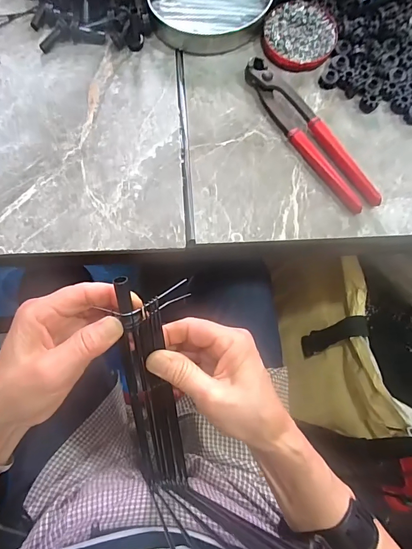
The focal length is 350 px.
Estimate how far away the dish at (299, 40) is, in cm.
39.5
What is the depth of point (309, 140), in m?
0.363
